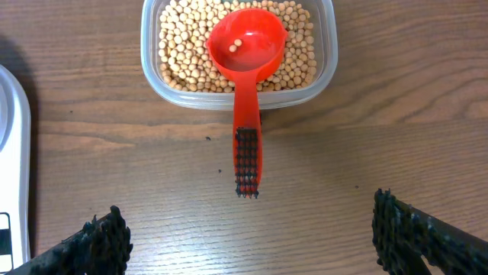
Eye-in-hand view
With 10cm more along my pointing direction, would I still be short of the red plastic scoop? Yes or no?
yes
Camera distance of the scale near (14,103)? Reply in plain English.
From the lens, the scale is about 23cm away.
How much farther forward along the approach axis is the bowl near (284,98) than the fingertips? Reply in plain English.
Counting only the direction the gripper points, the bowl is ahead of the jaw tips by 12cm.
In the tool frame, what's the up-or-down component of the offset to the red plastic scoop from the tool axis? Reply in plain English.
In the tool frame, the up-or-down offset from the tool line to the red plastic scoop is 4cm up.
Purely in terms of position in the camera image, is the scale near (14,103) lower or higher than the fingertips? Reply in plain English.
The scale near (14,103) is higher in the camera image.
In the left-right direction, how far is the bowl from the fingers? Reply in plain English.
The lateral move that lines the hand up with the bowl is 3cm to the right.
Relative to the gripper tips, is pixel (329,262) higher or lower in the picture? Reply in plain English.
In the picture, pixel (329,262) appears lower than the gripper tips.
